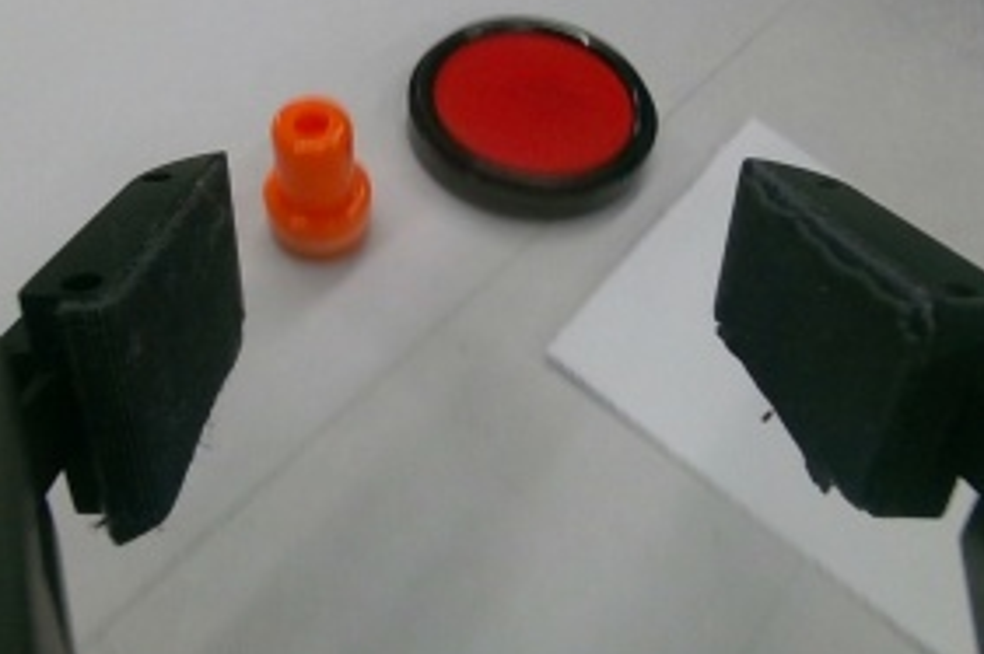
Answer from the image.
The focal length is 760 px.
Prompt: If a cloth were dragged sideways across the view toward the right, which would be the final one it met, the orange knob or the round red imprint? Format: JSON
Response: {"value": "the round red imprint"}

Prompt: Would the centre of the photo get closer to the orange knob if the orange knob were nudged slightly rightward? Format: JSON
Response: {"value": "yes"}

